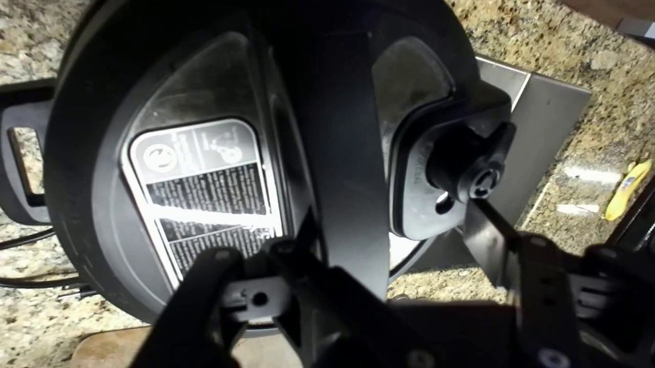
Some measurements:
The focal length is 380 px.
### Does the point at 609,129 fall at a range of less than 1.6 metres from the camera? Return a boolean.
True

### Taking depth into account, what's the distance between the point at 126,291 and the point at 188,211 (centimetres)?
About 5.1 centimetres.

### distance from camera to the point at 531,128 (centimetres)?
About 62.5 centimetres.

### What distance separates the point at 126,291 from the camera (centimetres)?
About 16.8 centimetres.

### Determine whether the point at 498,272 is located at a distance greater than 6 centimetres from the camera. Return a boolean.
True

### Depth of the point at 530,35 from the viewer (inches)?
About 20.1 inches.

